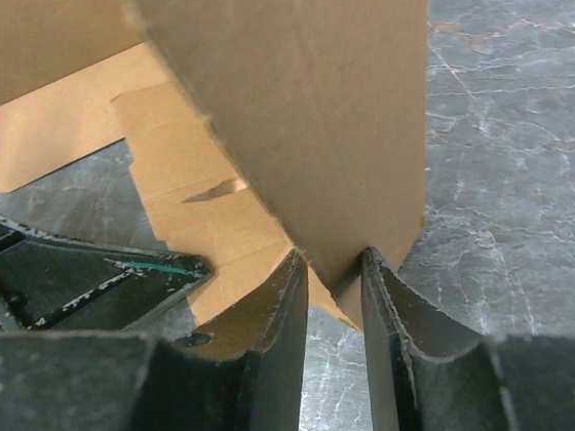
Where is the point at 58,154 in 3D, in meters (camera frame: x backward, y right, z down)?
(-0.321, -0.155, -0.042)

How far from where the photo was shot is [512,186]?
0.216 m

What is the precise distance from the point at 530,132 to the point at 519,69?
0.147 feet

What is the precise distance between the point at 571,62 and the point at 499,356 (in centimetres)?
26.9

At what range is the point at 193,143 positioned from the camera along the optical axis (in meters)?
0.286

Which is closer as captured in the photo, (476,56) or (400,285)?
(400,285)

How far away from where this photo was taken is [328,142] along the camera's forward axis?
107 millimetres

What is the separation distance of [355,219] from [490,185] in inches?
4.71

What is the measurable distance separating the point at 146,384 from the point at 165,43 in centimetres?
4.8

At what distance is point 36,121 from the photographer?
0.332m

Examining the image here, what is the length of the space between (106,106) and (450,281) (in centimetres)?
25.6

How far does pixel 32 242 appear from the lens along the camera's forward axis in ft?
0.656

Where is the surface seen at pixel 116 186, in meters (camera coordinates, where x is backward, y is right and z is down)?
(-0.296, -0.108, -0.019)

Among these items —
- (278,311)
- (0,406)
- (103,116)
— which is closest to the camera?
(0,406)

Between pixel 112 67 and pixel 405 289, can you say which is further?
pixel 112 67

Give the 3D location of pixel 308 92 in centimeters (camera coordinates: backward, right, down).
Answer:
(-9.3, 0.5, -2.6)

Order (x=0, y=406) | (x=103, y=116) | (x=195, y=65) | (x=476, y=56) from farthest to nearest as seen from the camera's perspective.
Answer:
(x=103, y=116) > (x=476, y=56) > (x=195, y=65) > (x=0, y=406)

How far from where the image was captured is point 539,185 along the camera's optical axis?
8.35 inches

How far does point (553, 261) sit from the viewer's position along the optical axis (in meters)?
0.196

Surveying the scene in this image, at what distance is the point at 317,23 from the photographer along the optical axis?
0.086 meters

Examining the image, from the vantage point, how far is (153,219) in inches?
10.70

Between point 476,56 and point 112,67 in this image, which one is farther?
point 112,67

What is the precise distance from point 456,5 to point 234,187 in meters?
0.185
